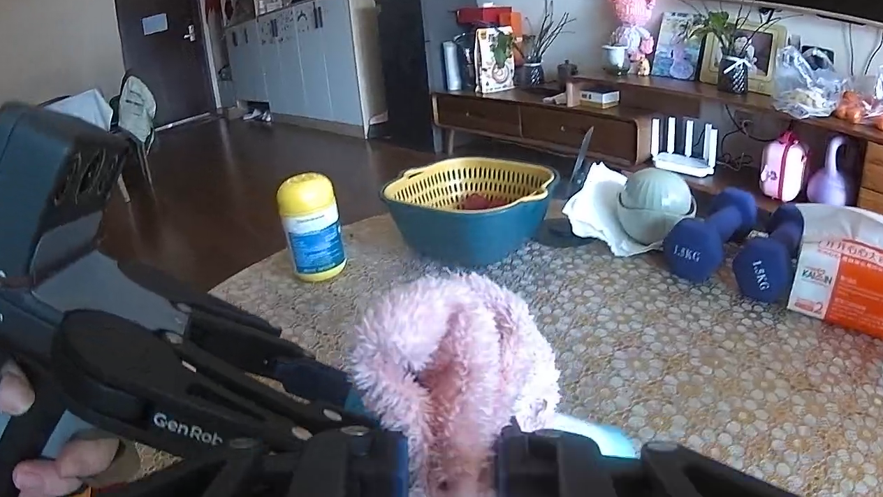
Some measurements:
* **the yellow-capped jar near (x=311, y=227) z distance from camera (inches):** 21.2
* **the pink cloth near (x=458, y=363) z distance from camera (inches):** 4.4
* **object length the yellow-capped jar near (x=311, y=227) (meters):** 0.120
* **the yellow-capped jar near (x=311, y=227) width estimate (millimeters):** 62
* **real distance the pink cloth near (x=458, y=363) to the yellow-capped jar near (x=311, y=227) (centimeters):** 46.0
